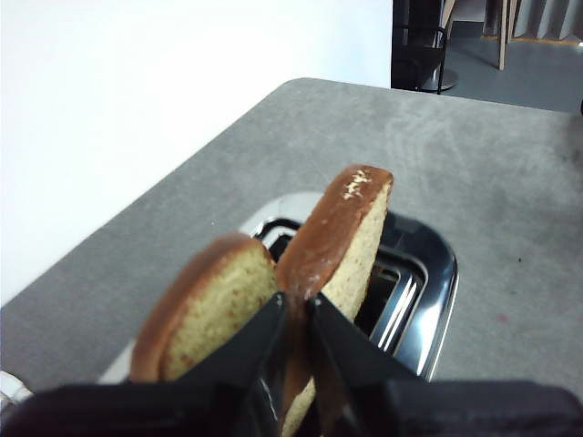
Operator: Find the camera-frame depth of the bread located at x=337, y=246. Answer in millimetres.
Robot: It's roughly 131 mm from the lens.
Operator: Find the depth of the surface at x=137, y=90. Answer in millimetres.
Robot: It's roughly 615 mm from the lens.
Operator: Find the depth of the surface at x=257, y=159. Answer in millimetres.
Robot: It's roughly 714 mm from the lens.
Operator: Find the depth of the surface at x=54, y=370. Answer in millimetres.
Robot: It's roughly 450 mm from the lens.
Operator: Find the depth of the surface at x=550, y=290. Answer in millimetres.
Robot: It's roughly 450 mm from the lens.
